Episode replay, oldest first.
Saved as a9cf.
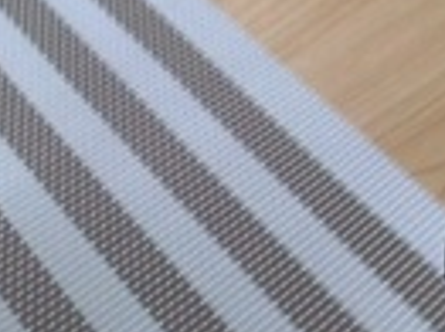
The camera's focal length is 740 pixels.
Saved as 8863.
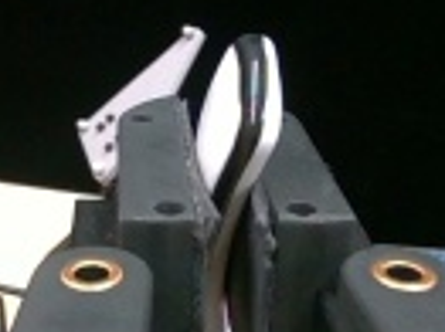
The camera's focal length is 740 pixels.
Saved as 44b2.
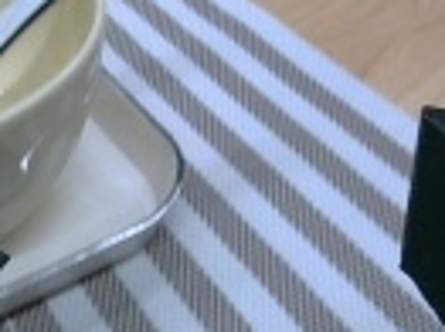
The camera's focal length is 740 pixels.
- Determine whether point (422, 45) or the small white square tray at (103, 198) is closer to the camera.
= small white square tray at (103, 198)
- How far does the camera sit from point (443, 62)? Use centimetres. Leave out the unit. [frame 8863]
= 97.5
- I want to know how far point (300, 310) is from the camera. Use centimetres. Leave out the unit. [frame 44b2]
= 21.5
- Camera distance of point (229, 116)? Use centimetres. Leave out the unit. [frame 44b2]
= 27.6
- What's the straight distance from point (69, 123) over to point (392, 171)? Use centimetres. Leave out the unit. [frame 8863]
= 50.4
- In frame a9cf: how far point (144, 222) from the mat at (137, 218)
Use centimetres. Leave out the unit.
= 0.2
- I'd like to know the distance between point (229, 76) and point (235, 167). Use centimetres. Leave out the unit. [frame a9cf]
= 2.8
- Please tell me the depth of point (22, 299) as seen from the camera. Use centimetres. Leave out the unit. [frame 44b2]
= 20.3
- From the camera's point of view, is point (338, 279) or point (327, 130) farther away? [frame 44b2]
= point (327, 130)
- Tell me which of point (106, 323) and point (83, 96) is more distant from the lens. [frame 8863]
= point (83, 96)
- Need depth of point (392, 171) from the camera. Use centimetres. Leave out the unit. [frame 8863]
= 107.1
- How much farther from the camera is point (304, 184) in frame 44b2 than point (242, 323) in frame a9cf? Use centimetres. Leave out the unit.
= 9.2
